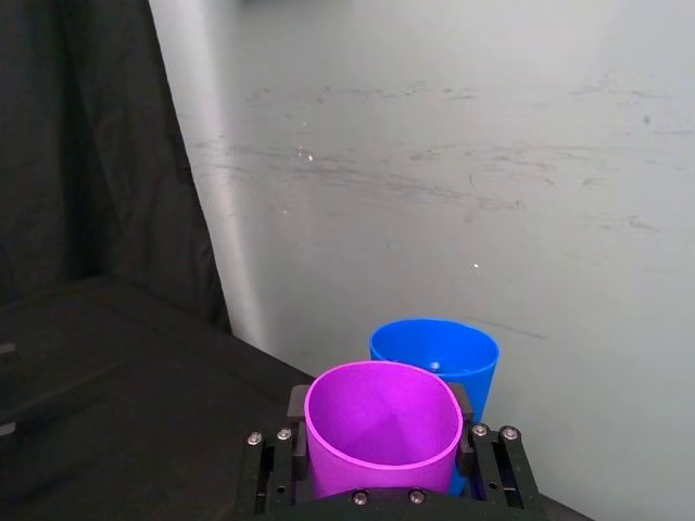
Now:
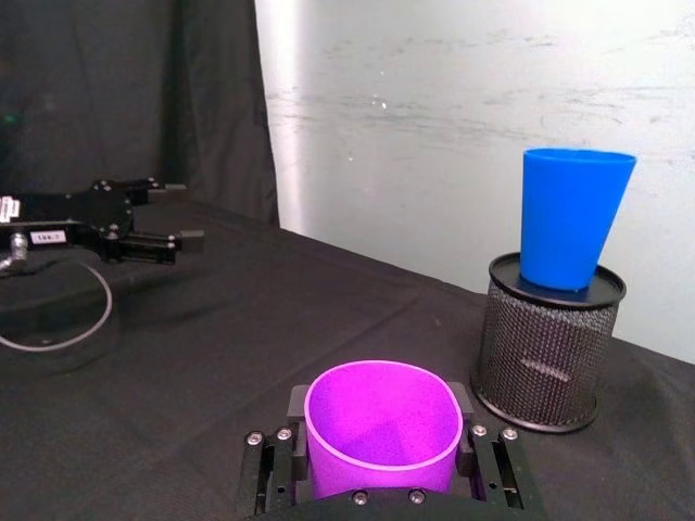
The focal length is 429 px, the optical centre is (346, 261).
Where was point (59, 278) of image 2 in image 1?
out of view
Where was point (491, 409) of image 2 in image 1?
out of view
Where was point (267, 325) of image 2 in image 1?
[127, 499]
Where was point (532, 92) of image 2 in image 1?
[458, 148]
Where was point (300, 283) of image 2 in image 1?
[188, 416]
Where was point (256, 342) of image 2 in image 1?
out of view
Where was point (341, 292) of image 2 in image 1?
[231, 429]
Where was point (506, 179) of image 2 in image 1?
[441, 239]
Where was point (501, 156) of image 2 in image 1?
[433, 215]
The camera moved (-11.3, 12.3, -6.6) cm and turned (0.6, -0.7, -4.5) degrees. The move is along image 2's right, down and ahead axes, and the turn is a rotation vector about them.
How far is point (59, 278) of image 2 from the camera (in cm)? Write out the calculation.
In image 1: out of view, so can't triangulate
Estimated depth ≈ 49.6 cm
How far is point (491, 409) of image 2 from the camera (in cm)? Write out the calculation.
In image 1: out of view, so can't triangulate
Estimated depth ≈ 30.1 cm
